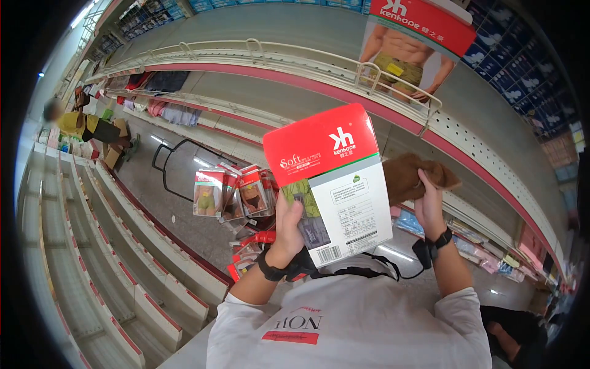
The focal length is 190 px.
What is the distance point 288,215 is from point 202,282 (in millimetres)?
1407

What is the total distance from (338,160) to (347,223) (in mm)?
89

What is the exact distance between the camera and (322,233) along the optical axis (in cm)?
25.7

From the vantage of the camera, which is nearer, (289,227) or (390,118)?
(289,227)

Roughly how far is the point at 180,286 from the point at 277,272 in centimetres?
113.7

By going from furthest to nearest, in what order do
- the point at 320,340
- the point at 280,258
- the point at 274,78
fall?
the point at 274,78, the point at 280,258, the point at 320,340

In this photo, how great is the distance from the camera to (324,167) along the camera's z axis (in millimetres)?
221

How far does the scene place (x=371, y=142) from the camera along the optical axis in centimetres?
21.2

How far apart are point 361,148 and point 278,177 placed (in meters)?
0.10

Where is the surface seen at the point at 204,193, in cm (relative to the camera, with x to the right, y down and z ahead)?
(-43.1, -0.7, 73.4)

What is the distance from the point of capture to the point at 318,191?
0.23 meters

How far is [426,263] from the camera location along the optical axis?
0.32 m

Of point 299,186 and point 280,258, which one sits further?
point 280,258

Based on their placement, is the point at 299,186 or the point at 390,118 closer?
the point at 299,186

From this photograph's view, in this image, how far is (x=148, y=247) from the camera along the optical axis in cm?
119.1

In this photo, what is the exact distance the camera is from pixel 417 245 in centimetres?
33.0

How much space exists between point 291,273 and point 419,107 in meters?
0.39

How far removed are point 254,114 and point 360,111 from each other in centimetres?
54.4

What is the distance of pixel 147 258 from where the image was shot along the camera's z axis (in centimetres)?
98.0

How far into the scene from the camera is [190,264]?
1243 millimetres

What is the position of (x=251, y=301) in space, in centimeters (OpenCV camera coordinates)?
(-10.7, 21.1, 32.5)

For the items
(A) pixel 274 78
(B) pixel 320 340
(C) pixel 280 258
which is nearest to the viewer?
(B) pixel 320 340

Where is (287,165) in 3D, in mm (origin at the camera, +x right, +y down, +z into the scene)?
(-21, -34, 217)
